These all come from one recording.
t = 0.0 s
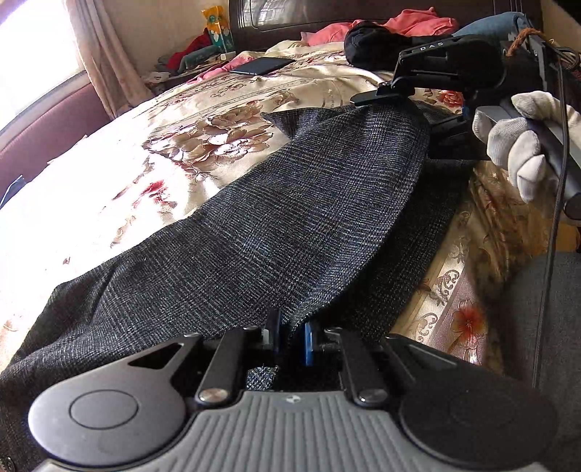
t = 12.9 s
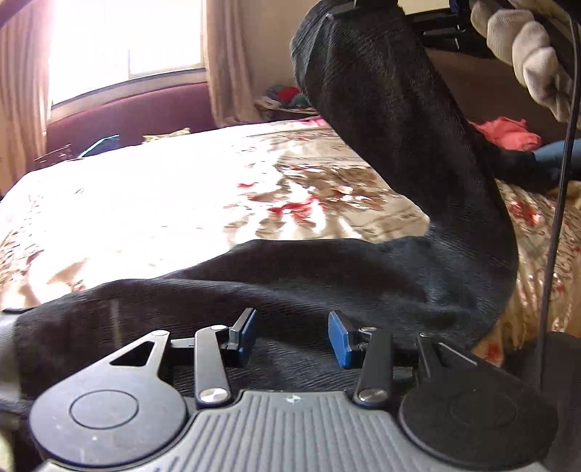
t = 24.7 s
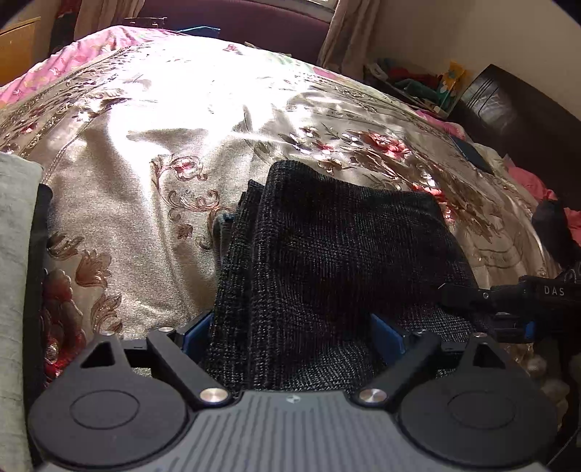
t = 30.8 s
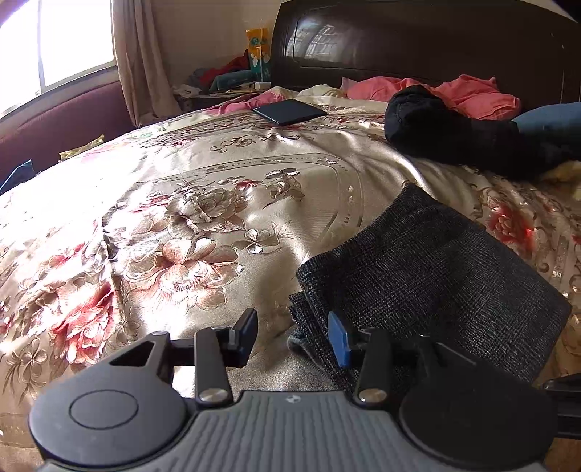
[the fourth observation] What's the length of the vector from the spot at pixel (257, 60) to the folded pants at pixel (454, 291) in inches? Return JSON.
{"result_in": 68.9}
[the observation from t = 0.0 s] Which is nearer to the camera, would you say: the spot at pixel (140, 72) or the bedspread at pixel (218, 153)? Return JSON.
{"result": "bedspread at pixel (218, 153)"}
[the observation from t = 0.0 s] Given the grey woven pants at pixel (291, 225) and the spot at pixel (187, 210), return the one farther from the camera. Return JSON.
{"result": "spot at pixel (187, 210)"}
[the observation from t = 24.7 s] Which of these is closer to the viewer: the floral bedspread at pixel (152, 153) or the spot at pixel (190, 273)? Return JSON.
{"result": "spot at pixel (190, 273)"}
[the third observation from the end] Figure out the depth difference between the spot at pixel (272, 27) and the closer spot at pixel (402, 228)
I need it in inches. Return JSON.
{"result_in": 51.3}
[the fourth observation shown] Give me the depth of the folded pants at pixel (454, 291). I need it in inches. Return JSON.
{"result_in": 7.3}
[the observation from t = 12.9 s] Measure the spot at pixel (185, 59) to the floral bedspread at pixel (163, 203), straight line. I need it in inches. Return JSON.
{"result_in": 86.0}
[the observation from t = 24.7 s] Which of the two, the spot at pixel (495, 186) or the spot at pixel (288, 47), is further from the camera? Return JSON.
{"result": "spot at pixel (288, 47)"}
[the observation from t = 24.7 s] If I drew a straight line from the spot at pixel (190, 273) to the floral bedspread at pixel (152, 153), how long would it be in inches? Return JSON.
{"result_in": 5.1}
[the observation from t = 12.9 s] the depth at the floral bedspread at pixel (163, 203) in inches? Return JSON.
{"result_in": 18.3}
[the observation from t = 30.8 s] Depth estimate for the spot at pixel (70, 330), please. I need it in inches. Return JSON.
{"result_in": 7.6}
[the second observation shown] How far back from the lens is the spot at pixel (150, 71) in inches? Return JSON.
{"result_in": 67.5}
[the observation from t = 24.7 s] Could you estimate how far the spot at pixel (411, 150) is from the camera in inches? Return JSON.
{"result_in": 19.5}
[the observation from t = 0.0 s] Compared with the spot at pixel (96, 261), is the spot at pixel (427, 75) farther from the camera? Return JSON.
{"result": false}
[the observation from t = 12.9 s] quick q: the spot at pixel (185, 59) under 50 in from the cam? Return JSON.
{"result": false}
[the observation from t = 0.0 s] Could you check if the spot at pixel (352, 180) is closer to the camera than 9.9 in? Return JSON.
{"result": true}
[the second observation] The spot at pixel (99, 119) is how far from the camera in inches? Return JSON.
{"result_in": 58.7}
